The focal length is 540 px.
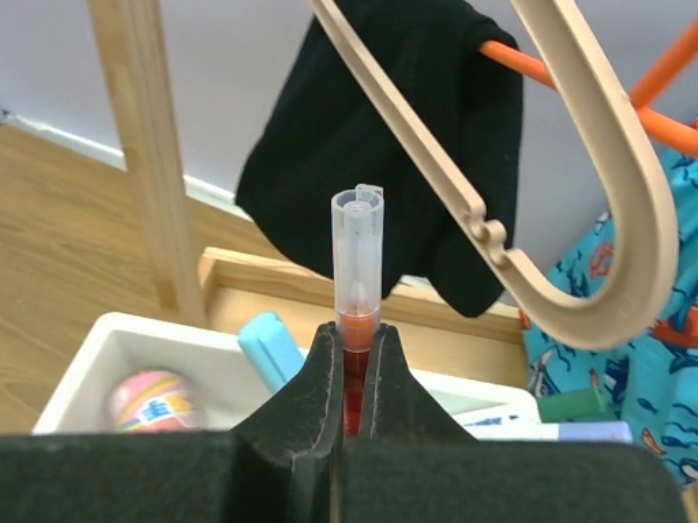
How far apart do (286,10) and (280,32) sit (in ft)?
0.082

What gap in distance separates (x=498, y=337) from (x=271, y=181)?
14.50 inches

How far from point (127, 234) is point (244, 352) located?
0.486 meters

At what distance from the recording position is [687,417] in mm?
325

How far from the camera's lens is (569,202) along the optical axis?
0.547 meters

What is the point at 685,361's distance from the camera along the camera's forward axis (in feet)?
1.052

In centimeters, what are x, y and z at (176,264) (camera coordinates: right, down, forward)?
(-13.6, 0.3, 43.4)

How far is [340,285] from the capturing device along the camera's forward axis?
122 millimetres

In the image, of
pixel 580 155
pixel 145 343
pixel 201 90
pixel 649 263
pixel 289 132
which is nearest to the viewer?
pixel 649 263

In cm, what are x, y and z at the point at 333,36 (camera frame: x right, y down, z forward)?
(-0.9, -12.8, 30.4)

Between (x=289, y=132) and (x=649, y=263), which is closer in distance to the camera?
(x=649, y=263)

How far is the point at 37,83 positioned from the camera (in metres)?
0.768

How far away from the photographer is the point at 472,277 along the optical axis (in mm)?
283

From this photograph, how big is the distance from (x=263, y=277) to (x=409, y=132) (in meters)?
0.397

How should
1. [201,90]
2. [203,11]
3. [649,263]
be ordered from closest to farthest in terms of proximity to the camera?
[649,263], [203,11], [201,90]

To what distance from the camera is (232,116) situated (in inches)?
26.06

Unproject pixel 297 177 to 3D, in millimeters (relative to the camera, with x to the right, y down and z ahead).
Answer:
(-31, -52, 337)

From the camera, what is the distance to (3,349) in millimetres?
557

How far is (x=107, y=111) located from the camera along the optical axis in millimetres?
746

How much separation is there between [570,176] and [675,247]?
43.2 cm

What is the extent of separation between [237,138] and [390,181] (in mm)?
445

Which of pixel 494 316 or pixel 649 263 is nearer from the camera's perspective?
pixel 649 263

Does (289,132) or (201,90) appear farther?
(201,90)
